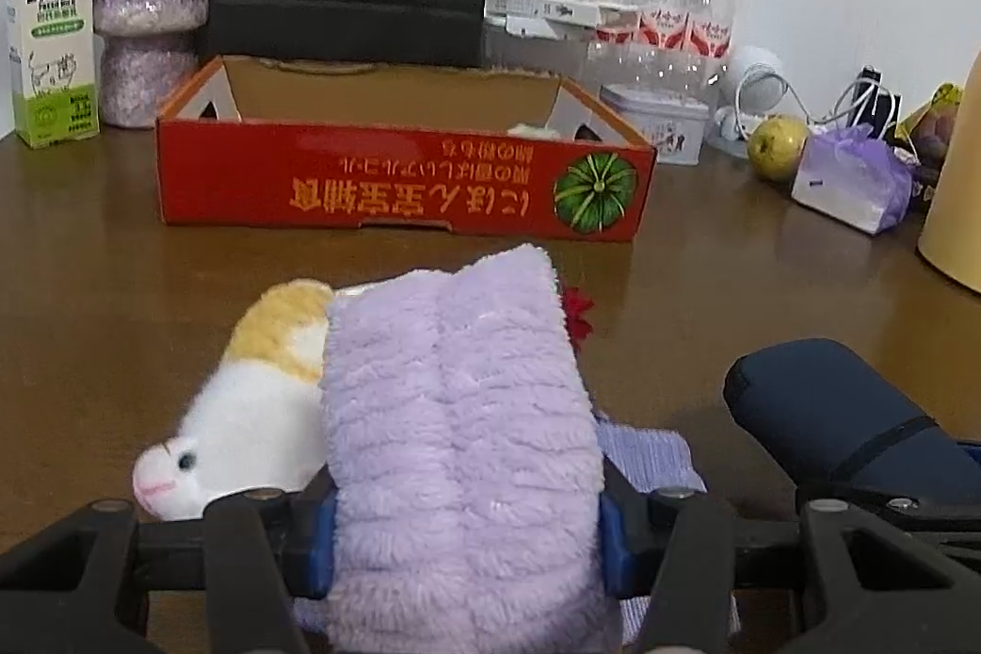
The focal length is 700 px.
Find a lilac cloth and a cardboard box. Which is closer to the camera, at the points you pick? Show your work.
Lilac cloth: at (462, 442), depth ≈ 11.8 cm
Cardboard box: at (274, 144), depth ≈ 41.3 cm
Depths: 11.8 < 41.3
Answer: lilac cloth
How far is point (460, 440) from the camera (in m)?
0.119
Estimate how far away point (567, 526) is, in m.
0.111
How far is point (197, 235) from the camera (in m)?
0.422
